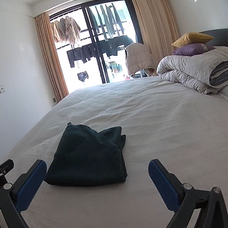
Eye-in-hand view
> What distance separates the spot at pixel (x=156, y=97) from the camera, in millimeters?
911 millimeters from the camera.
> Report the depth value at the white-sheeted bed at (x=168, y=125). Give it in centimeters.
54.6 centimeters or so.
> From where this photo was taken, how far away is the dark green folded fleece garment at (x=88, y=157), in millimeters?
I'd estimate 413 millimeters.
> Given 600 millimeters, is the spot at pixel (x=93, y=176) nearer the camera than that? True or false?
True
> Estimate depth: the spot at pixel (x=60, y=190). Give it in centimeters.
Close to 29.8 centimeters.
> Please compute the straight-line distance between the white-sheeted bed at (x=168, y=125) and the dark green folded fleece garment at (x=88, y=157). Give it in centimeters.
Around 37.7 centimeters.
